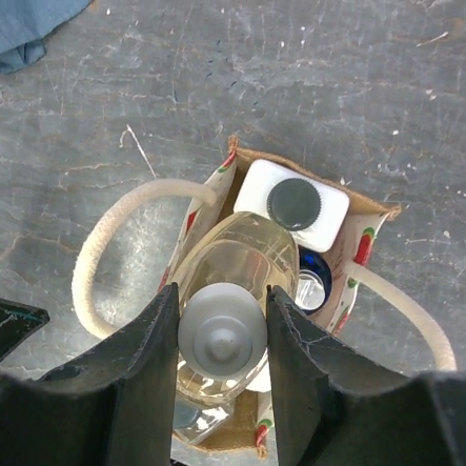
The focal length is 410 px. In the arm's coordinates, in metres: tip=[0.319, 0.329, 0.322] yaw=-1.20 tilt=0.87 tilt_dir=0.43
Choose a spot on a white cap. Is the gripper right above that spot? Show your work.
White cap: at (223, 325)
Going straight down, the gripper lands at: (224, 300)
Error right in the image ≈ 0.001 m
Error up in the image ≈ -0.005 m
Image right, in the arm's axes = (cos(yaw), sin(yaw)) = (cos(-1.20), sin(-1.20)) = (0.362, -0.932)
Image up, in the arm's axes = (-sin(yaw), cos(yaw)) = (0.932, 0.362)
Move = error right × image right + error up × image up = 0.001 × (0.362, -0.932) + (-0.005) × (0.932, 0.362) = (-0.004, -0.003) m
Target = tip + move = (0.319, 0.329) + (-0.004, -0.003) = (0.315, 0.326) m
Distance to move = √((-0.004)² + (-0.003)²) = 0.005 m
Lined up (within 0.02 m)? 0.005 < 0.02, so yes
